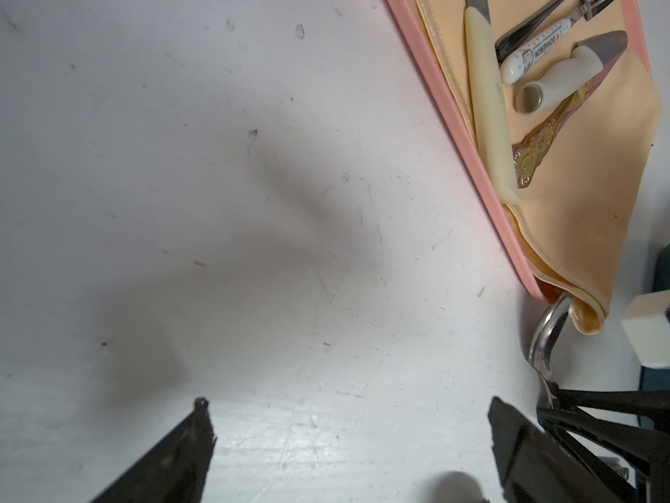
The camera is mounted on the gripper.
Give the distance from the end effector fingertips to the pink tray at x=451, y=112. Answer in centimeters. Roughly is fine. about 15 centimeters
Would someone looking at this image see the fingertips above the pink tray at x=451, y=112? no
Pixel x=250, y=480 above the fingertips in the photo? no
